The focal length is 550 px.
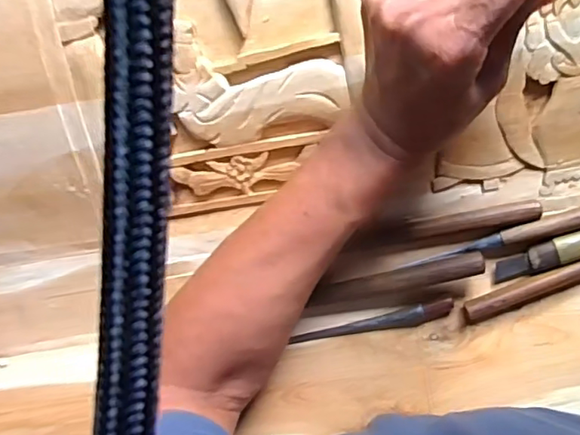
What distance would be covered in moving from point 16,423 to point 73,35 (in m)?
0.308

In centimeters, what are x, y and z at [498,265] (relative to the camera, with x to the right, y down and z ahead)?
(16.4, 3.8, 41.2)

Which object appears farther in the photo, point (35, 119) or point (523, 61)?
point (35, 119)

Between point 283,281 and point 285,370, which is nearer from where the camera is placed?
point 283,281

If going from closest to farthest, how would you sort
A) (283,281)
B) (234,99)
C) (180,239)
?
(283,281), (234,99), (180,239)

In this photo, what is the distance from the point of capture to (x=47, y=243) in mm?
461

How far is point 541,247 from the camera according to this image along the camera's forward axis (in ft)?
1.301

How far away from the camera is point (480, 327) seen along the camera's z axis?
418 mm

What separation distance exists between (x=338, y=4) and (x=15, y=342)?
1.201 feet

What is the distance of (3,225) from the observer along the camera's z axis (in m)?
0.455

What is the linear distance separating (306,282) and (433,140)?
12.5 centimetres

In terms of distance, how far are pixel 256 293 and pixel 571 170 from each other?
252 mm

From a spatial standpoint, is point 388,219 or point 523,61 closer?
point 523,61

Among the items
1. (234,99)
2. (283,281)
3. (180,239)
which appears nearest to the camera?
(283,281)

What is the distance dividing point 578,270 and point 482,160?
0.376 ft

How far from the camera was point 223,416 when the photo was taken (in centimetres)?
38.4

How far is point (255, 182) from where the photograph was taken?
42.5cm

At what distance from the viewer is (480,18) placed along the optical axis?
0.271 m

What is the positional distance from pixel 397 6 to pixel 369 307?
0.226 meters

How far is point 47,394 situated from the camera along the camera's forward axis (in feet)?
1.549

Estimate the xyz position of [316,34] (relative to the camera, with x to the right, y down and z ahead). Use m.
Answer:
(0.021, -0.122, 0.382)

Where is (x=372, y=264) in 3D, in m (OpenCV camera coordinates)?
(0.066, 0.037, 0.425)

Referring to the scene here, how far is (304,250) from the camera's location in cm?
36.3
